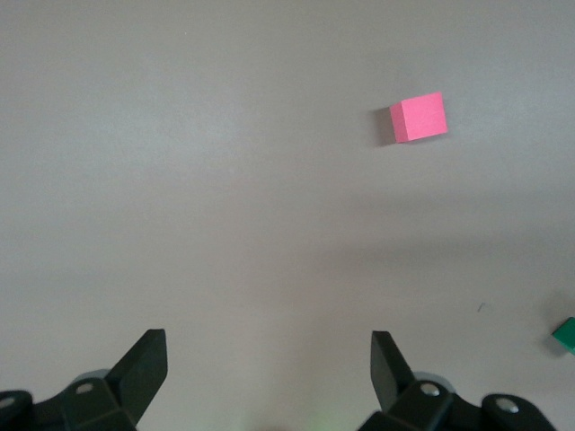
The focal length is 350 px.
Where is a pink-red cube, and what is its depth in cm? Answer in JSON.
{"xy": [418, 117], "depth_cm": 50.7}
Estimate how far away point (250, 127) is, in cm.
56.8
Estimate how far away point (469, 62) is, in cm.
54.9
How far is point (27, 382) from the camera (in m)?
0.650
